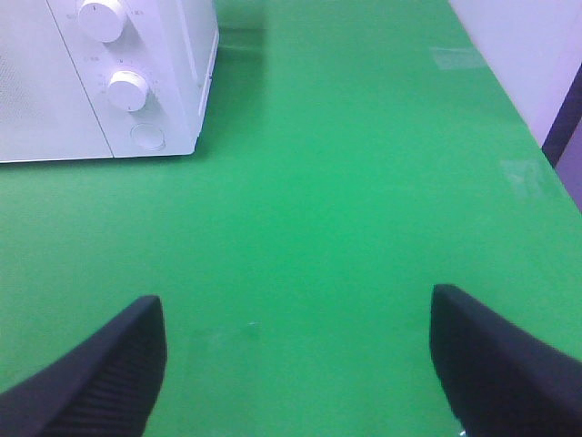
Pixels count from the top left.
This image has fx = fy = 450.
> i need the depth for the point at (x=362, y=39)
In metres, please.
0.708 metres
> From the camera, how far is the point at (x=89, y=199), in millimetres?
495 millimetres
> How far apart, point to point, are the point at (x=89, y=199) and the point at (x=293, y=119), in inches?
10.1 inches
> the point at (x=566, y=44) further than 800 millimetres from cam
No
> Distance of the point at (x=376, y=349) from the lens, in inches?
14.5 inches
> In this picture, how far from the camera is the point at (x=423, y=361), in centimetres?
36.1 centimetres
